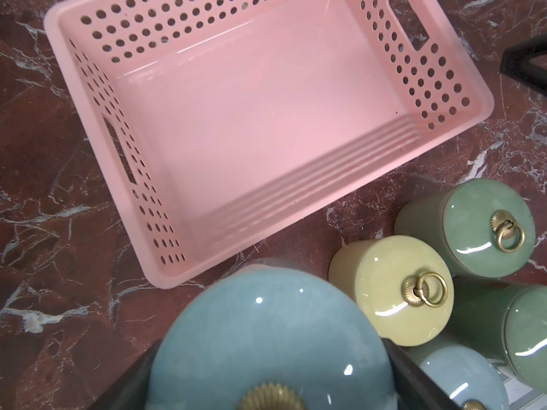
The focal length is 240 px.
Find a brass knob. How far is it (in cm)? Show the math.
Position in the image: (506, 226)
Opposite edges: (494, 233), (522, 227)
Size in pixels = √((522 - 494)² + (233 - 227)²) = 29 px
Actual size ≈ 2.4 cm
Depth = focal length · actual size / size in pixels = 240 · 2.4 / 29 = 19.9 cm
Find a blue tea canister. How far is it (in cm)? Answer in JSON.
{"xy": [273, 351], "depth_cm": 7.0}
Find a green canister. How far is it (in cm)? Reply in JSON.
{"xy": [530, 327], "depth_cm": 19.3}
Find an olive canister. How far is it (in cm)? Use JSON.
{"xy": [473, 220], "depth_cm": 20.0}
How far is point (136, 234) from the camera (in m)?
0.190
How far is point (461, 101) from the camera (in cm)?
24.0
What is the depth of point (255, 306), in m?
0.074
